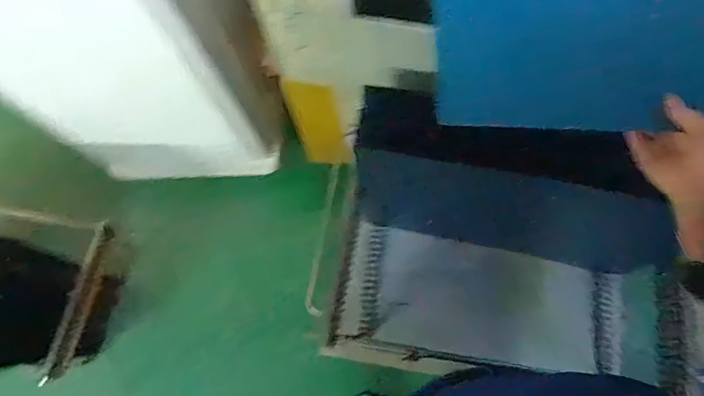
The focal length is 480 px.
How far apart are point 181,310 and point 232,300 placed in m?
0.193

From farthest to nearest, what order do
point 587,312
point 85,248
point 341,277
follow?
point 85,248 → point 587,312 → point 341,277

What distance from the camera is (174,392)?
192.6 cm

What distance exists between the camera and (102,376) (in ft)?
6.135

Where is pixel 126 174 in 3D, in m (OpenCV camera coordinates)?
(-0.827, -0.091, 1.857)

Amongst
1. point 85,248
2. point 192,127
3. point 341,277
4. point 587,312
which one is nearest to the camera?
point 341,277

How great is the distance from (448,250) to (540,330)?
0.270 meters

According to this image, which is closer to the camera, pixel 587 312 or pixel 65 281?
pixel 587 312

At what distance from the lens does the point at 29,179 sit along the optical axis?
6.375ft

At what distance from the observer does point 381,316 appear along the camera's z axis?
3.535 ft

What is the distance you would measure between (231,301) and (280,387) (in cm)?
39.1

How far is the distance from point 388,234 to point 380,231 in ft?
0.068

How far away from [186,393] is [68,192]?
90.9 centimetres

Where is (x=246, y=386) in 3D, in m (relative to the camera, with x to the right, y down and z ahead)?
(-0.404, 0.735, 1.964)

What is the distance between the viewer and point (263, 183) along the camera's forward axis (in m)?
2.042

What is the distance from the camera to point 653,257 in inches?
34.41

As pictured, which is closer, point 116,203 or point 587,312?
point 587,312

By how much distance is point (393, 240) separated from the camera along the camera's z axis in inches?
42.30

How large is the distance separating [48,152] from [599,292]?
6.405ft

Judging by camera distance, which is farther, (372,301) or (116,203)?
(116,203)

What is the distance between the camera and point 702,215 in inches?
18.41

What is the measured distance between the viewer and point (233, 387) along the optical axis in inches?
77.09

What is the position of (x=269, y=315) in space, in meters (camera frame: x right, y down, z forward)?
(-0.328, 0.478, 2.033)
